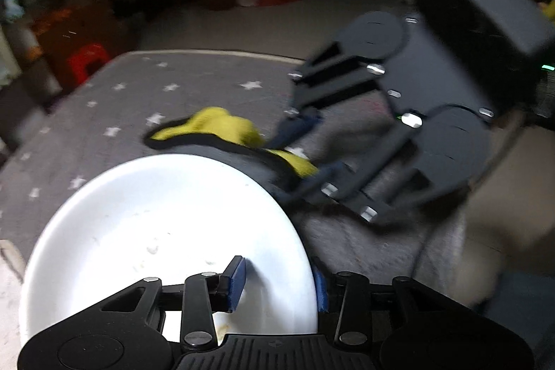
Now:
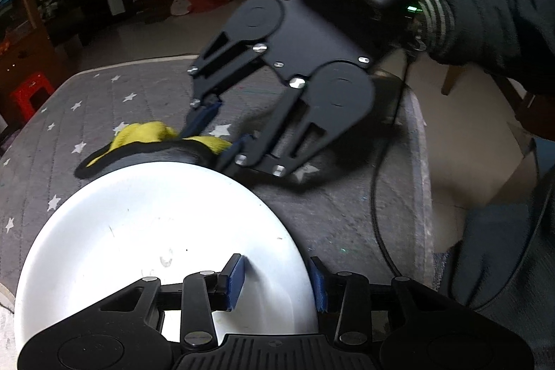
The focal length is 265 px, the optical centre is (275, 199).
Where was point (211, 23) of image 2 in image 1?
[276, 20]
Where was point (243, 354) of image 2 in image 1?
on the gripper
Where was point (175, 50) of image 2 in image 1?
[237, 41]
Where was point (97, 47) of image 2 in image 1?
[159, 26]
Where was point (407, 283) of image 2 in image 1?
on the gripper
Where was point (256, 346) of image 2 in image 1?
on the gripper
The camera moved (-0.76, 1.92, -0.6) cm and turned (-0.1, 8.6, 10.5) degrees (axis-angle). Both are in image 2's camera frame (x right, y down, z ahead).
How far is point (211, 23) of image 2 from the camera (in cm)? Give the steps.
Same point in image 1: (276, 20)
Lens distortion: too large to triangulate
Depth ≈ 236.3 cm
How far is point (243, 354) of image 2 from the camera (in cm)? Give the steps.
Same point in image 1: it moves with the camera, so can't triangulate
Depth ≈ 5.5 cm
